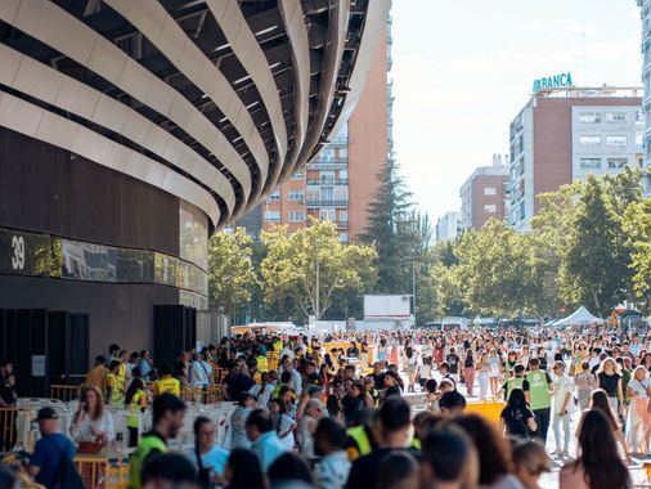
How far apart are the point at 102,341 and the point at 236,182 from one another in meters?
24.6

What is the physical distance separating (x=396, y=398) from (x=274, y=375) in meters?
12.9

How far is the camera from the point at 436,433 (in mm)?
5980

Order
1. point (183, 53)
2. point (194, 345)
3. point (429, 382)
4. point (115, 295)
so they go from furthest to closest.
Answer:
1. point (194, 345)
2. point (115, 295)
3. point (183, 53)
4. point (429, 382)

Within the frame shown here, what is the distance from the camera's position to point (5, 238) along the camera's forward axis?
26.9 meters

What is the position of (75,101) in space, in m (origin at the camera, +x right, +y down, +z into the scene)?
(-4.33, -2.48, 26.71)

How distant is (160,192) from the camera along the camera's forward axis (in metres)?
41.7

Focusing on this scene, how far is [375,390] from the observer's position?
2469cm

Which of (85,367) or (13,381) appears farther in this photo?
(85,367)

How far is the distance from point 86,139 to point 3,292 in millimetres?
4067

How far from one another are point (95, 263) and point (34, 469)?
73.9 feet

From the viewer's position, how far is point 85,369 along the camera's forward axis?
32.5 meters

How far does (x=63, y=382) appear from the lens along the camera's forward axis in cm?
3003

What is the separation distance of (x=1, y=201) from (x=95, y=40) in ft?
11.9

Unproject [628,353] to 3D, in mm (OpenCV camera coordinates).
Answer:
(8100, 2907, 41172)

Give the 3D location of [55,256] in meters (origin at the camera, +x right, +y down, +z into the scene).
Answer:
(-5.27, 0.24, 30.16)

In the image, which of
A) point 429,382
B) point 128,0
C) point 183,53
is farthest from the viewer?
point 183,53

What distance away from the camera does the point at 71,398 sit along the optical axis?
1167 inches

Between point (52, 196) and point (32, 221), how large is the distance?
124cm

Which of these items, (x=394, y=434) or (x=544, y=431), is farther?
(x=544, y=431)

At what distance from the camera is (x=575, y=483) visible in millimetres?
8893

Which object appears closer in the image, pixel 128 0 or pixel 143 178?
pixel 128 0

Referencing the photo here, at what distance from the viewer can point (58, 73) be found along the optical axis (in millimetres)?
25147
